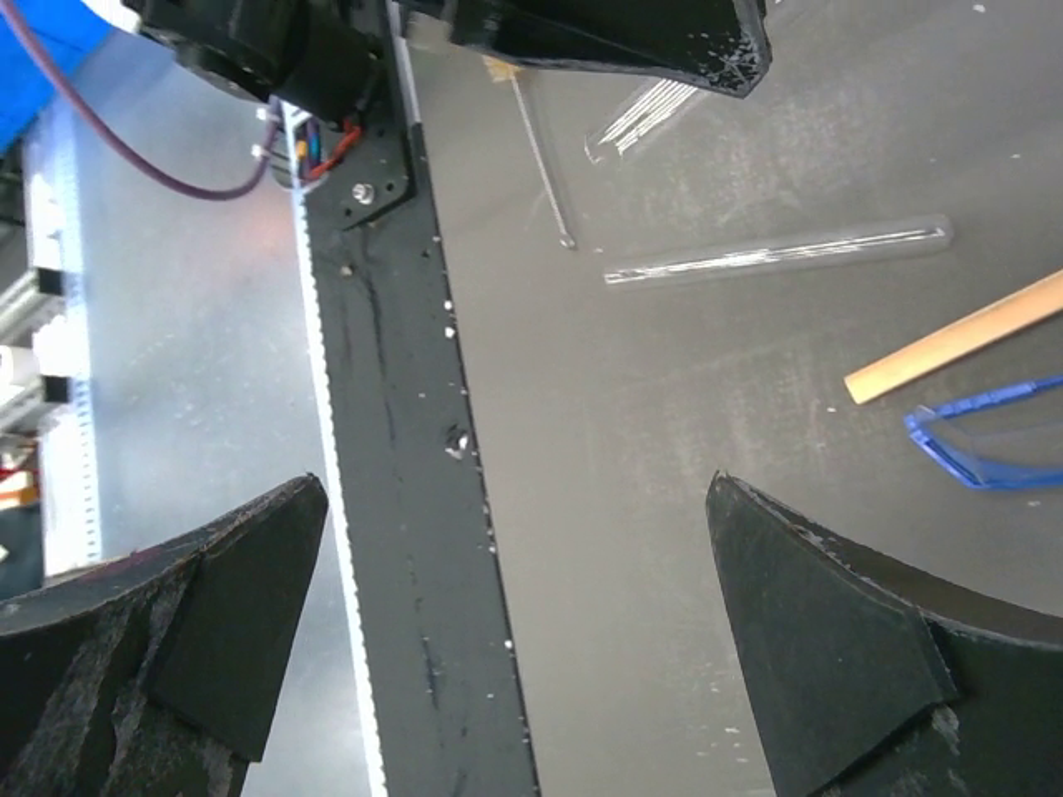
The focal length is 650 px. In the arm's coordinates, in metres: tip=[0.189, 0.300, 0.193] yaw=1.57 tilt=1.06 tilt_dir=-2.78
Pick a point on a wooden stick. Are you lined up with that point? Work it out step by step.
Wooden stick: pixel (1035, 303)
Going straight down, the gripper lands at: (728, 476)
Gap right in the picture ≈ 0.117 m
Gap up in the picture ≈ 0.064 m
Picture right, in the arm's axes = (cos(yaw), sin(yaw)) = (cos(1.57), sin(1.57)) = (0.001, 1.000)
Picture up, in the arm's axes = (-sin(yaw), cos(yaw)) = (-1.000, 0.001)
Move = gap right · picture right + gap up · picture up = 0.117 · (0.001, 1.000) + 0.064 · (-1.000, 0.001) = (-0.064, 0.117) m
Target = tip + move = (0.189, 0.300) + (-0.064, 0.117) = (0.125, 0.417) m
Distance to move = √((-0.064)² + 0.117²) = 0.133 m
Lined up (within 0.02 m)? 0.133 ≥ 0.02, so no
